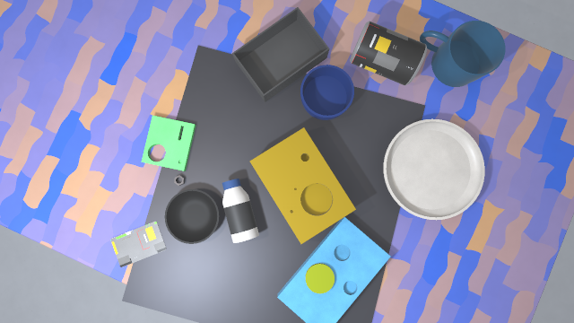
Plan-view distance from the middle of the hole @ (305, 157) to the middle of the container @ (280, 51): 18.7 centimetres
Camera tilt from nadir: 4 degrees
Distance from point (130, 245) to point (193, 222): 11.7 centimetres
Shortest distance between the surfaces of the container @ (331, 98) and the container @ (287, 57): 1.1 centimetres
